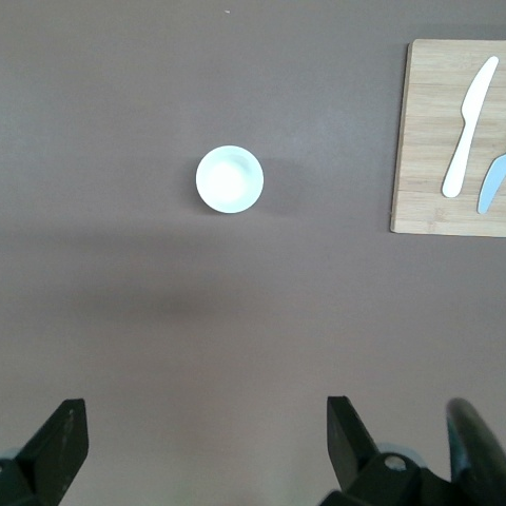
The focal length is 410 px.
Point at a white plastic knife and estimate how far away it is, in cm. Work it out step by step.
Location: (475, 95)
Endpoints: (447, 196), (486, 61)
Span in pixels = √((486 - 447)² + (196 - 61)²) = 141 px
Real span ≈ 16.6 cm
Distance from the camera = focal length × real span / span in pixels = 410 × 16.6 / 141 = 48.3 cm
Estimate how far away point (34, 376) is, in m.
0.605
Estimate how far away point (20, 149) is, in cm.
54.7
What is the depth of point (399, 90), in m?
0.515
